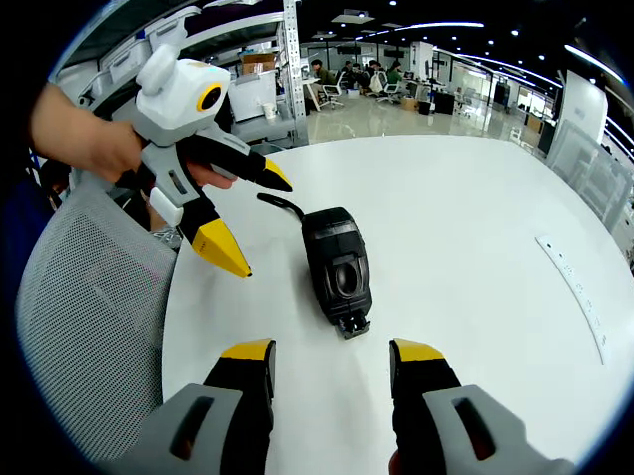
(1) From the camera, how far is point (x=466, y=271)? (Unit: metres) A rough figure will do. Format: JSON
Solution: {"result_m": 0.21}
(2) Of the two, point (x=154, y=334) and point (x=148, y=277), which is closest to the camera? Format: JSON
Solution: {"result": "point (x=154, y=334)"}
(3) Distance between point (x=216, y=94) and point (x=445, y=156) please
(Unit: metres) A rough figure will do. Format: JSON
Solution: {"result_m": 0.49}
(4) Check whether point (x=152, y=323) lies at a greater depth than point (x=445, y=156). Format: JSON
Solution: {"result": false}
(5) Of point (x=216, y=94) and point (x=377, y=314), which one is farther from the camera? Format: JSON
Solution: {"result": "point (x=377, y=314)"}
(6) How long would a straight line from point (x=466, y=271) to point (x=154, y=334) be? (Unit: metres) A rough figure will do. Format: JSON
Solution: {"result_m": 0.40}
